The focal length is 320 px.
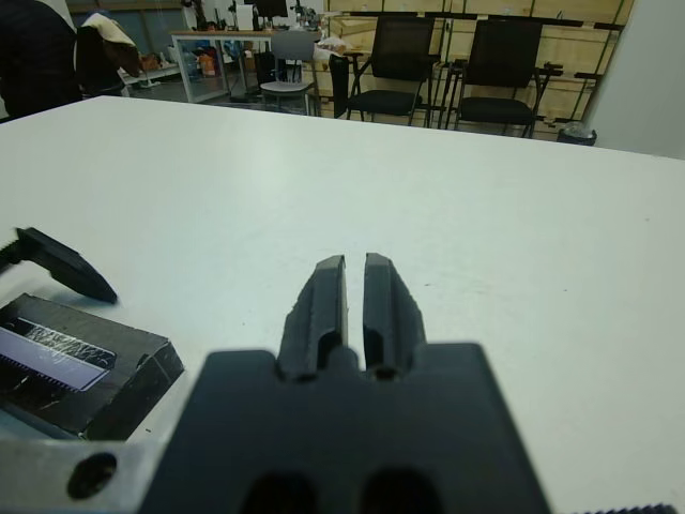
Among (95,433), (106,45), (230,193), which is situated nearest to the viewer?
(95,433)

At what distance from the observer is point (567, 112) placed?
2.18 metres

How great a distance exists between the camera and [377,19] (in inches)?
84.28

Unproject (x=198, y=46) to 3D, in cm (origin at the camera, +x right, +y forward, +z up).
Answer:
(-171.1, 347.6, 252.6)

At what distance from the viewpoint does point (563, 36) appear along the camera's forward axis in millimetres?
1962

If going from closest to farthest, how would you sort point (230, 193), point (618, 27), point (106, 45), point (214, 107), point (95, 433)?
point (95, 433)
point (230, 193)
point (214, 107)
point (106, 45)
point (618, 27)

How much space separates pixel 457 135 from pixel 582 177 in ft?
0.65

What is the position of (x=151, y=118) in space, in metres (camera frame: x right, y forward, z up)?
(-0.375, 0.586, 0.291)

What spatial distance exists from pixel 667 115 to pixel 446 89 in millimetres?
1306

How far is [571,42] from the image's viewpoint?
1964 mm

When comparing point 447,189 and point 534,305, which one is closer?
point 534,305

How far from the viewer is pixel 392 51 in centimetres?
216.1

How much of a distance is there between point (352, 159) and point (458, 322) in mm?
302

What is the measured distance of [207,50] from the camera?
3472mm

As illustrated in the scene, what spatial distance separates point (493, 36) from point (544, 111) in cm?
63.7

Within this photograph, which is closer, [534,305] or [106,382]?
[106,382]

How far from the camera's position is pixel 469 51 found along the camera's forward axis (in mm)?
2169

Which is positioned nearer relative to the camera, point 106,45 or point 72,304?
point 72,304

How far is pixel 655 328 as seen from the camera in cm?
20.8

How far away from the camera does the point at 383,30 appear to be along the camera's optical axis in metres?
2.13

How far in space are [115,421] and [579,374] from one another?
243 millimetres

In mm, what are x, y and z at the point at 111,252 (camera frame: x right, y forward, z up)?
(-205, 269, 19)

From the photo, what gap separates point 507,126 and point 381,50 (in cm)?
102.8
